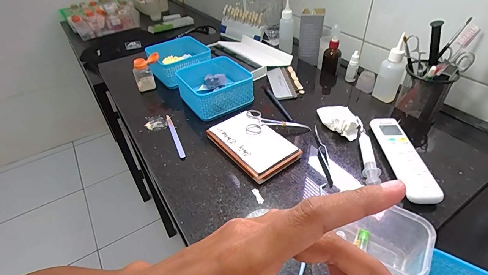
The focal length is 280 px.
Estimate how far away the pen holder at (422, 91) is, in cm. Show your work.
Opposite edges: (442, 75), (428, 123)
Actual size across the line of sight ≈ 9.9 cm
Apparent size = sqrt((442 - 428)^2 + (123 - 75)^2) = 50 px
Depth = focal length * actual size / apparent size = 280 * 9.9 / 50 = 55.4 cm
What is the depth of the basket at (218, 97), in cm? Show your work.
Opposite edges: (181, 98), (252, 74)
Actual size across the line of sight ≈ 16.4 cm
Apparent size = sqrt((252 - 181)^2 + (98 - 74)^2) = 75 px
Depth = focal length * actual size / apparent size = 280 * 16.4 / 75 = 61.2 cm
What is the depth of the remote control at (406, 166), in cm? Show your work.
Opposite edges: (376, 118), (430, 204)
Actual size across the line of sight ≈ 16.4 cm
Apparent size = sqrt((430 - 376)^2 + (204 - 118)^2) = 102 px
Depth = focal length * actual size / apparent size = 280 * 16.4 / 102 = 45.0 cm
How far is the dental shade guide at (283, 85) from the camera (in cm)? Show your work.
Opposite edges: (279, 67), (290, 99)
Actual size across the line of sight ≈ 8.0 cm
Apparent size = sqrt((290 - 279)^2 + (99 - 67)^2) = 34 px
Depth = focal length * actual size / apparent size = 280 * 8.0 / 34 = 65.9 cm
